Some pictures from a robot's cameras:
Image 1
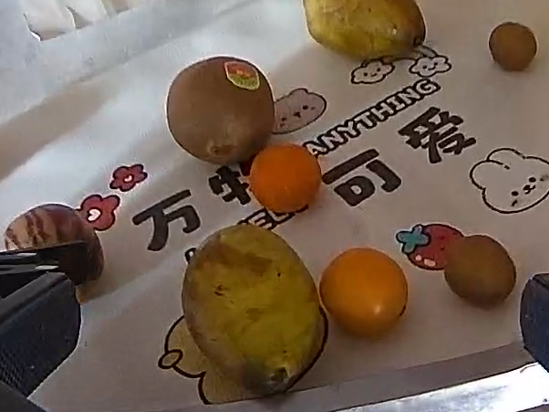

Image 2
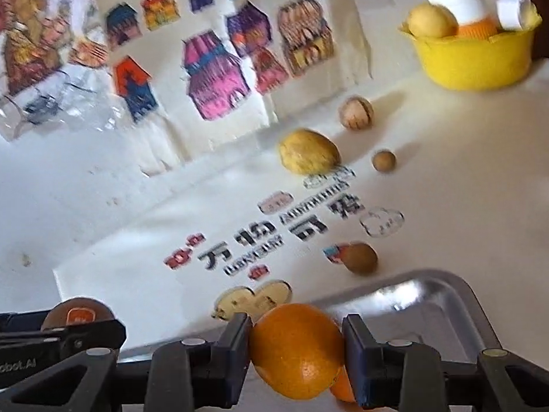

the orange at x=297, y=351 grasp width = 29 mm
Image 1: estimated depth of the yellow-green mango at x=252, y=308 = 234 mm
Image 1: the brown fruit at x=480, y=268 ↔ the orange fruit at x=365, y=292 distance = 47 mm
